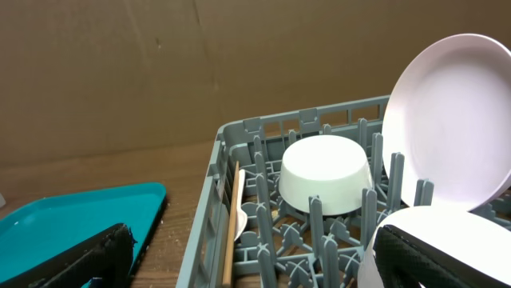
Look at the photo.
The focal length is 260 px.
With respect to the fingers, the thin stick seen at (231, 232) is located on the left.
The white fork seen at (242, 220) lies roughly 24cm from the fingertips.
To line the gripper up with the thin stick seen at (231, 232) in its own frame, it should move 3cm to the left and 15cm down.
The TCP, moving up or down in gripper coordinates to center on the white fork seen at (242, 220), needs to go 15cm down.
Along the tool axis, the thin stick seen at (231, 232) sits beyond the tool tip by 16cm.
